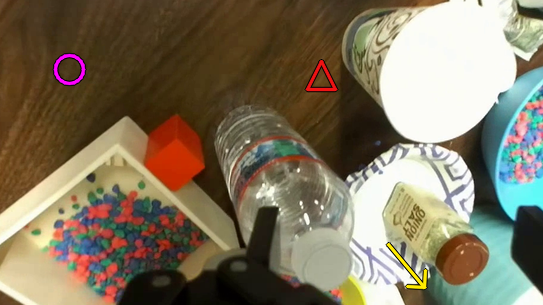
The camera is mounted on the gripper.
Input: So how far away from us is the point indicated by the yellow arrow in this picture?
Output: Close to 48.4 cm.
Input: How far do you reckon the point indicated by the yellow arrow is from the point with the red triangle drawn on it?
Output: Roughly 28.1 cm.
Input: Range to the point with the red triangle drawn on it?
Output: It's roughly 37.3 cm from the lens.
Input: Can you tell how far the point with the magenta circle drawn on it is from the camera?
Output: Somewhere near 33.5 cm.
